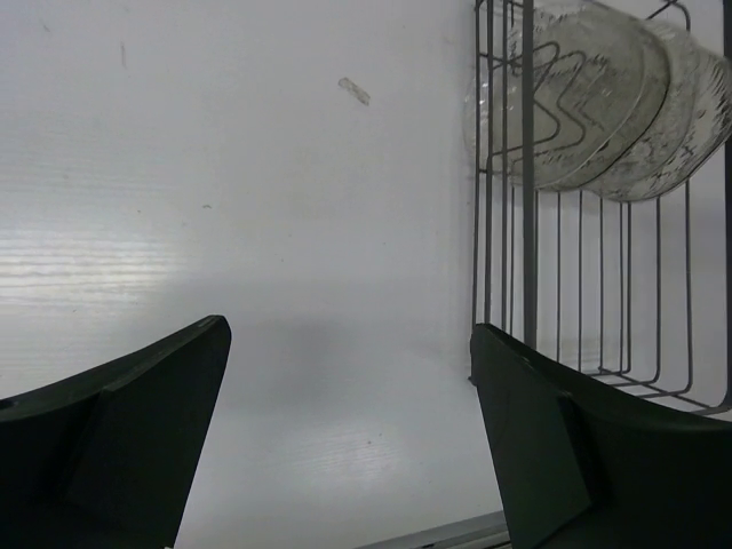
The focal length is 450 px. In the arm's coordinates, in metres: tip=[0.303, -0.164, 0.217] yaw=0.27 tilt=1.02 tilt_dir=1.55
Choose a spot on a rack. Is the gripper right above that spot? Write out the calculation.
Rack: at (606, 285)
Where the gripper would land: (240, 318)
Gap right in the image ≈ 0.390 m
Gap up in the image ≈ 0.036 m
Image right, in the arm's axes = (cos(yaw), sin(yaw)) = (cos(0.27), sin(0.27)) = (0.964, 0.267)
Image up, in the arm's axes = (-sin(yaw), cos(yaw)) = (-0.267, 0.964)
Move = gap right × image right + gap up × image up = 0.390 × (0.964, 0.267) + 0.036 × (-0.267, 0.964) = (0.366, 0.139) m
Goal = tip + move = (0.303, -0.164) + (0.366, 0.139) = (0.669, -0.025) m
Distance to move = √(0.366² + 0.139²) = 0.392 m
Lined up (within 0.02 m)? 0.392 ≥ 0.02, so no
